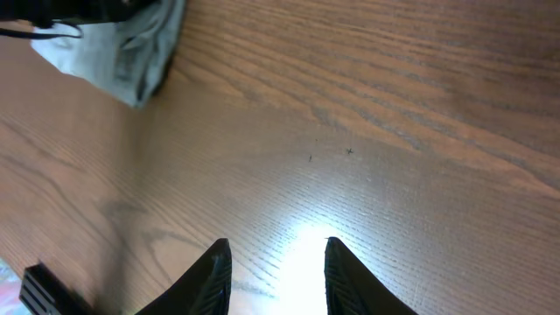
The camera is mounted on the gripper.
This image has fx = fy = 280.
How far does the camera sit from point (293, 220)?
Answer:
286 mm
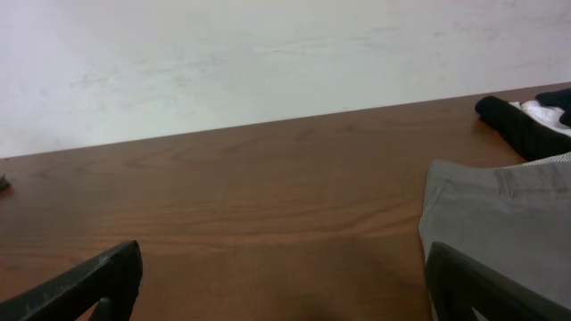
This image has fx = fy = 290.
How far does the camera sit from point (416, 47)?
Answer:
549 mm
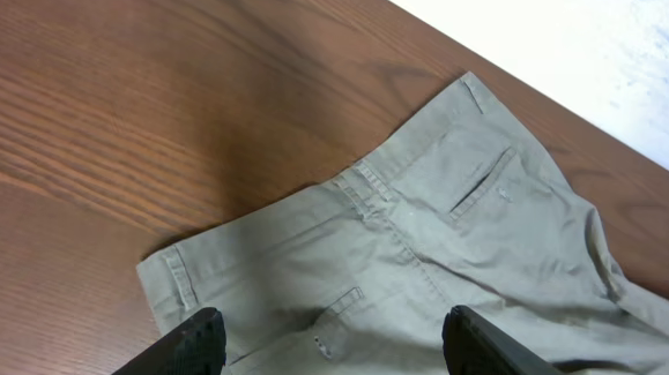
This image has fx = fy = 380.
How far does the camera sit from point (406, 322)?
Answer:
370 mm
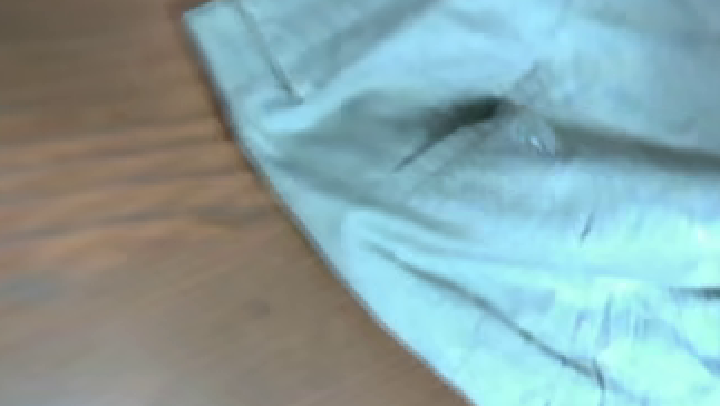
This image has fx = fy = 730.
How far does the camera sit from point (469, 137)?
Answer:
361 mm
